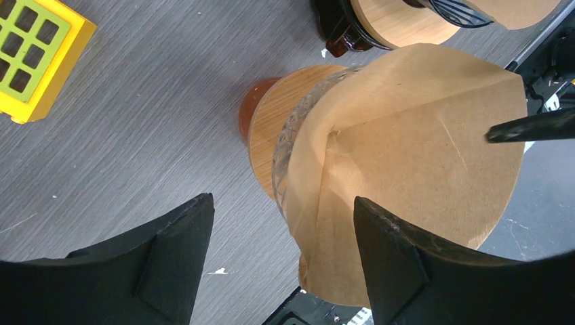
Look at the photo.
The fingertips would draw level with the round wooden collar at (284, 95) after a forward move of 62 millimetres.
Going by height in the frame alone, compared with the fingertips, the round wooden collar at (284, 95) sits higher.
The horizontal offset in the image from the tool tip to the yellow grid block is 204 millimetres left.
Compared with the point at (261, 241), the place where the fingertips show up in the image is higher.
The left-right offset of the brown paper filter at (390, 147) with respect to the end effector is 56 millimetres right.
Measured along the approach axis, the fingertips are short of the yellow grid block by 99 millimetres.
